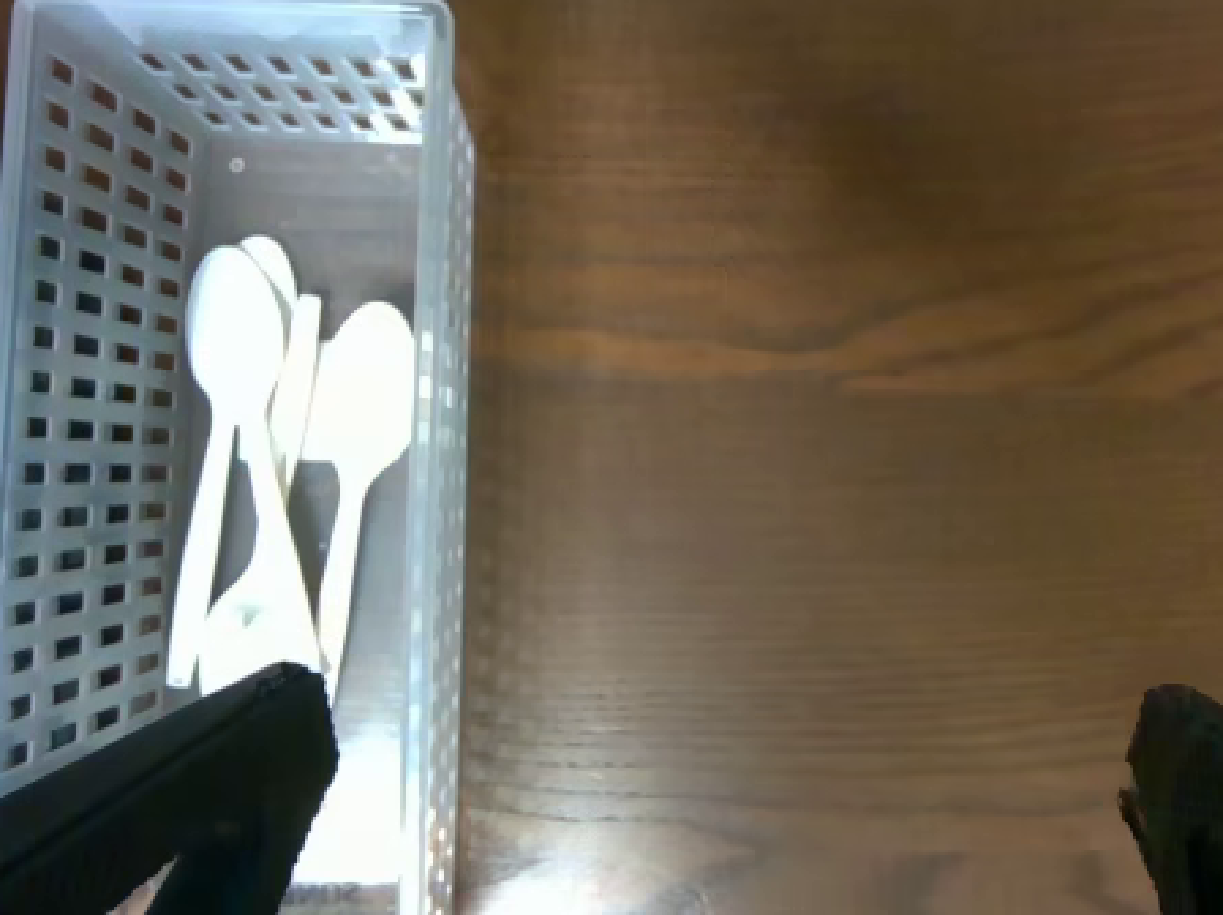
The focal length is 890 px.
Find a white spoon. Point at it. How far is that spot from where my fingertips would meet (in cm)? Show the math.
Where the fingertips would meet: pixel (722, 745), depth ≈ 9.5 cm
White spoon: pixel (366, 374), depth ≈ 33.2 cm
Forward = object depth − fingertip depth = 33.2 − 9.5 = 23.7 cm
Right of the fingertips ≈ -13.4 cm
Down from the fingertips ≈ -5.2 cm
Distance = √(forward² + right² + down²) = √(23.7² + (-13.4)² + (-5.2)²) = 27.7 cm
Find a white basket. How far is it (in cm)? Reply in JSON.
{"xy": [232, 113], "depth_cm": 32.0}
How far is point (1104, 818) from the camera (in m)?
0.348
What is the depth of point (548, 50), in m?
0.352
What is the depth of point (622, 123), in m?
0.352
